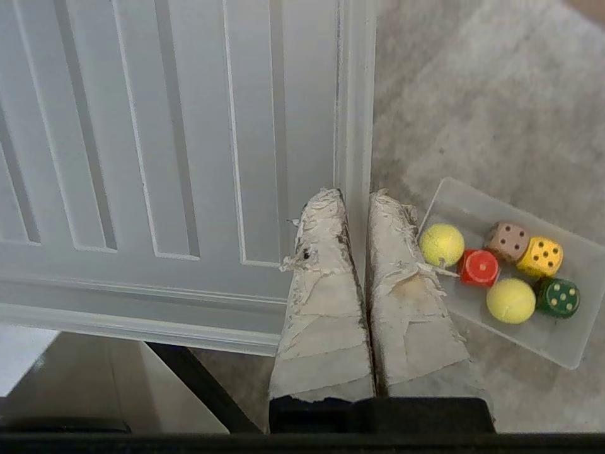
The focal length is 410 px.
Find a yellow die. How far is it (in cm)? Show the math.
Pixel: (541, 260)
Edges: (532, 276), (551, 240)
Apparent size = √((551 - 532)² + (276 - 240)²) = 41 px
Physical size ≈ 6.0 cm
Depth = focal length × physical size / apparent size = 410 × 6.0 / 41 = 60.0 cm
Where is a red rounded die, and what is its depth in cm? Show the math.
Pixel: (479, 268)
Edges: (457, 268), (498, 268)
Apparent size = 498 - 457 = 41 px
Physical size ≈ 5.8 cm
Depth = focal length × physical size / apparent size = 410 × 5.8 / 41 = 58.0 cm
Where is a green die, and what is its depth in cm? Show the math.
Pixel: (558, 291)
Edges: (557, 317), (559, 278)
Apparent size = √((559 - 557)² + (317 - 278)²) = 39 px
Physical size ≈ 5.5 cm
Depth = focal length × physical size / apparent size = 410 × 5.5 / 39 = 57.8 cm
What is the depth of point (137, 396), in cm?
39.0
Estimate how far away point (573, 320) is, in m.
0.58
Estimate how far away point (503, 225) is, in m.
0.60
